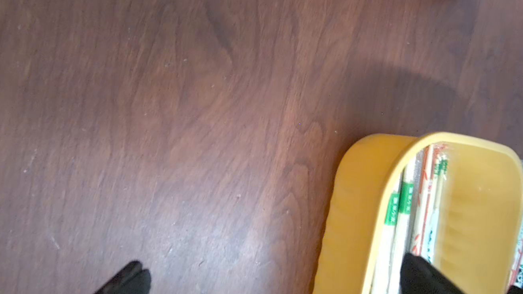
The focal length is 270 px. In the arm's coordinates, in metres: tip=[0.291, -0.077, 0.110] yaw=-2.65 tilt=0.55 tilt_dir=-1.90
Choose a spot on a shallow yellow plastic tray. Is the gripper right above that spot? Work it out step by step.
Shallow yellow plastic tray: pixel (481, 214)
Going straight down, the gripper lands at: (220, 176)
Gap right in the image: about 0.242 m
Gap up in the image: about -0.059 m
Image right, in the arm's axes = (cos(yaw), sin(yaw)) = (cos(-2.65), sin(-2.65)) = (-0.882, -0.472)
Image up, in the arm's axes = (-sin(yaw), cos(yaw)) = (0.472, -0.882)
Move = gap right * image right + gap up * image up = 0.242 * (-0.882, -0.472) + (-0.059) * (0.472, -0.882) = (-0.241, -0.062) m
Target = tip + move = (0.291, -0.077) + (-0.241, -0.062) = (0.050, -0.139) m
Distance to move = sqrt((-0.241)^2 + (-0.062)^2) = 0.249 m
Lined up (within 0.02 m)? 0.249 >= 0.02, so no
